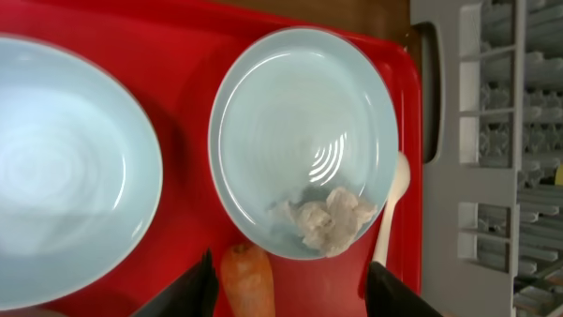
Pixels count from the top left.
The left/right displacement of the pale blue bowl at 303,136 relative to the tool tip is 1.1cm to the right.
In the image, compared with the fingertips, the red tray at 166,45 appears higher.
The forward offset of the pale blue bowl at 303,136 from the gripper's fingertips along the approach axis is 17.7cm.
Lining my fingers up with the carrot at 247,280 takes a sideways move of 2.9cm to the left.
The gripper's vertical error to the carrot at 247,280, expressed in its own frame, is 8.7cm down.
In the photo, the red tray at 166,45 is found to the left of the gripper.
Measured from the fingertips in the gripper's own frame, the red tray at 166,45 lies 8.5cm to the left, 5.8cm up and 15.1cm forward.
